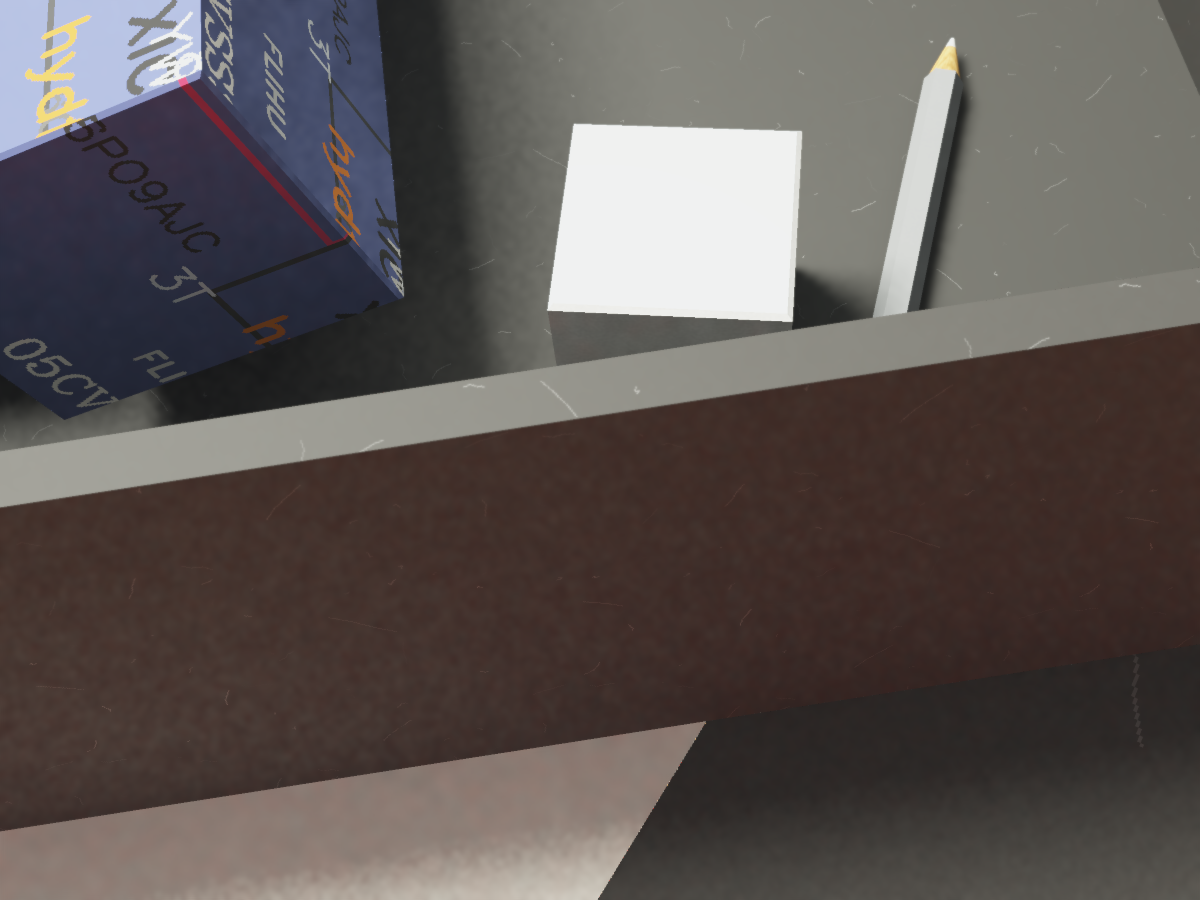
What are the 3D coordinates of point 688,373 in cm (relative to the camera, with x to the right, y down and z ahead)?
(1.2, -1.0, 21.6)

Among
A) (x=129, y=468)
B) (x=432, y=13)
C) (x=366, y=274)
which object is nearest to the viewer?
(x=129, y=468)

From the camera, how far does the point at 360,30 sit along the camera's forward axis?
33.4 cm

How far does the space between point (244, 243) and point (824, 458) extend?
0.386ft

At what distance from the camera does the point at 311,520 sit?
0.744ft

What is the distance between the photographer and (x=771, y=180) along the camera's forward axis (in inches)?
12.61

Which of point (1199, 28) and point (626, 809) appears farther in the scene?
point (1199, 28)

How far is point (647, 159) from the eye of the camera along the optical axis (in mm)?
325

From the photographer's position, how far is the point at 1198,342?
218 mm

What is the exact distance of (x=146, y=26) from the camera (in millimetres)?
263

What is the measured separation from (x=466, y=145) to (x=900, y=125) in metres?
0.104

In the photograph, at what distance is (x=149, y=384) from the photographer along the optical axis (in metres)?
0.321

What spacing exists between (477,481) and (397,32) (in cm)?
22.1

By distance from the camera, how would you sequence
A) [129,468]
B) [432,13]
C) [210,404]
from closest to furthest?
1. [129,468]
2. [210,404]
3. [432,13]

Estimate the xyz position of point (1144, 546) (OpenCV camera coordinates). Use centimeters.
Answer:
(9.3, 1.6, 27.4)

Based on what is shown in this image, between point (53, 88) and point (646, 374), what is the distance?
118 mm

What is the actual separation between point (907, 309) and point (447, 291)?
104 mm

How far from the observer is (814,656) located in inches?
11.65

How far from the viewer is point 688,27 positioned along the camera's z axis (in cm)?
40.6

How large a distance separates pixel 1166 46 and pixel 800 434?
0.222 meters

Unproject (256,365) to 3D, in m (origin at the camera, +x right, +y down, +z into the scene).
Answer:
(-0.077, -0.019, 0.363)

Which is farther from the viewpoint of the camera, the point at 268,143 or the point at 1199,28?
the point at 1199,28
